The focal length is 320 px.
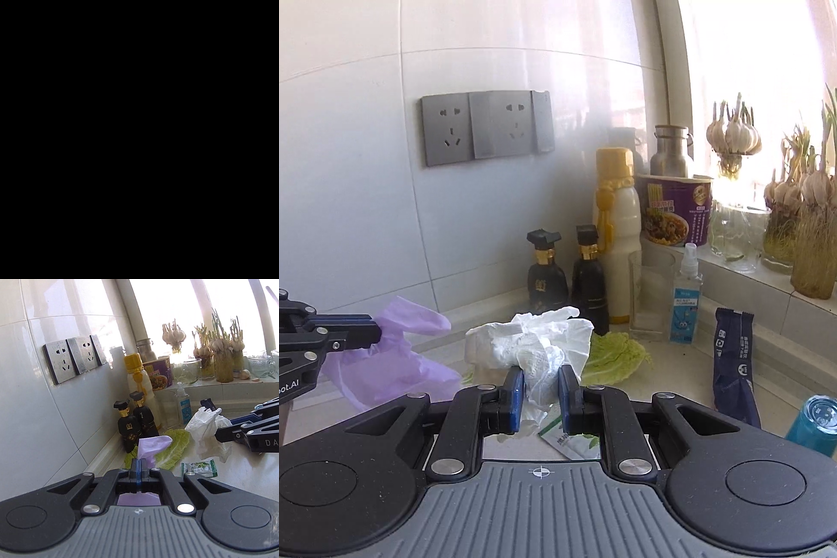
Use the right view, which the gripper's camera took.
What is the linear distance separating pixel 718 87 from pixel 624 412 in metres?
0.568

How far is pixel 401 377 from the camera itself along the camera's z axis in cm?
18.6

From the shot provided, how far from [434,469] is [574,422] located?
0.156 feet

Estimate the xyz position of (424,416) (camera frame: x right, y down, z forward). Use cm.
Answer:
(-3.5, 3.6, 7.4)

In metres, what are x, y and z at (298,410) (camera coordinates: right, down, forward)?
(-0.353, 0.174, 0.305)

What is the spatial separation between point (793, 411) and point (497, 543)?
0.387 meters

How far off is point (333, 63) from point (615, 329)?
1.751ft

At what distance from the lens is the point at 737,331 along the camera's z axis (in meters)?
0.344

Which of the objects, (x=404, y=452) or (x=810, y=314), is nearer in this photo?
(x=404, y=452)

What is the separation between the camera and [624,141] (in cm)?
49.5

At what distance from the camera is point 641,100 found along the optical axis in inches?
19.22

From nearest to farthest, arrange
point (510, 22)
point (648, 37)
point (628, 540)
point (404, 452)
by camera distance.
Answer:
1. point (628, 540)
2. point (404, 452)
3. point (510, 22)
4. point (648, 37)

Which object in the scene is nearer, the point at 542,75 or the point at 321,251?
the point at 321,251

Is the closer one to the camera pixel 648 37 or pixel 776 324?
pixel 776 324

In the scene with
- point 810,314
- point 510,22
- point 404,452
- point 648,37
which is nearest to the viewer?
point 404,452

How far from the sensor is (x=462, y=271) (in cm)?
42.2

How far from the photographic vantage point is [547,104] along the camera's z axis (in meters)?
0.403

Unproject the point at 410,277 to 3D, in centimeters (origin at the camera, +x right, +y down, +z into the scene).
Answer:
(-19.0, -0.3, 38.7)

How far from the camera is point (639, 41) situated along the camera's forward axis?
1.483 ft

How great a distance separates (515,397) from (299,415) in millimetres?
411

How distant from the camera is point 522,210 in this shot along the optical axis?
17.40 inches

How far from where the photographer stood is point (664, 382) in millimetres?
358

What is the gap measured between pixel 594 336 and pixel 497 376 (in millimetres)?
312
